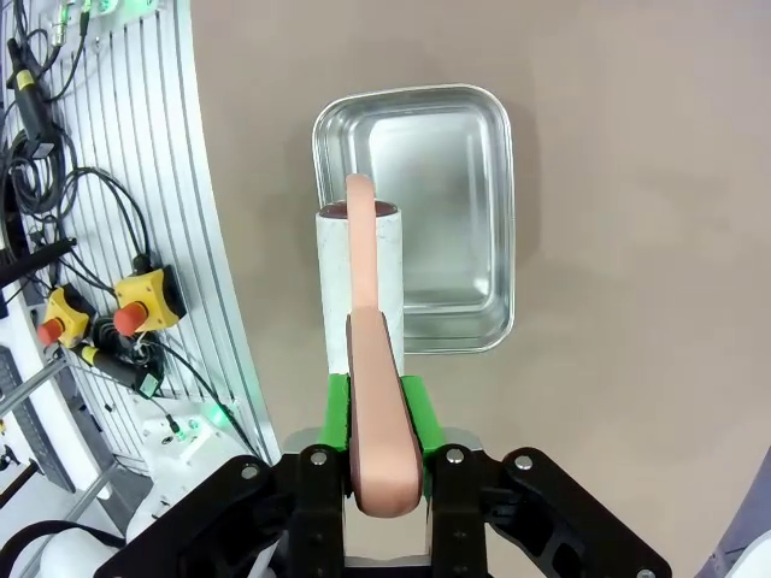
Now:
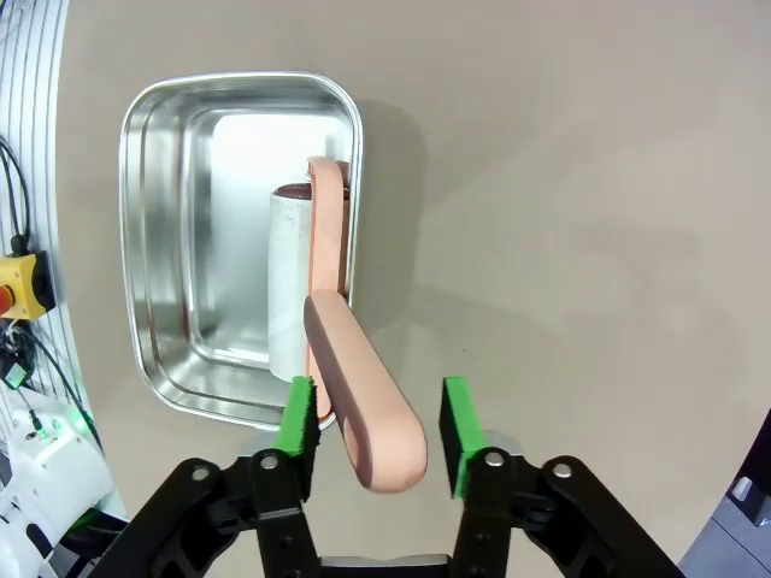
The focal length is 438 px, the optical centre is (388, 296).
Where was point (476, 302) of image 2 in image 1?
[590, 238]
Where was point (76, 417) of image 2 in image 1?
[213, 413]
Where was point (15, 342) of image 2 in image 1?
[144, 355]
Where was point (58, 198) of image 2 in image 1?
[218, 206]
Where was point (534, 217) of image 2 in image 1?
[622, 169]
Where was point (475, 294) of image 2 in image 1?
[588, 232]
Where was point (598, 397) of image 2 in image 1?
[686, 303]
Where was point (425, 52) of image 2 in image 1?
[526, 56]
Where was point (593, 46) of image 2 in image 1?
[642, 36]
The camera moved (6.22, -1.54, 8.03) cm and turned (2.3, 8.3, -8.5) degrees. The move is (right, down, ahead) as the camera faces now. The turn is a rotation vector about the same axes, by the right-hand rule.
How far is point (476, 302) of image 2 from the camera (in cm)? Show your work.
Same point in image 1: (590, 238)
Lens distortion: too large to triangulate
Depth by eye ≈ 25.6 cm
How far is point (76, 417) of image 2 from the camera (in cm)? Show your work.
Same point in image 1: (213, 413)
Lens distortion: too large to triangulate
Depth by eye ≈ 51.0 cm
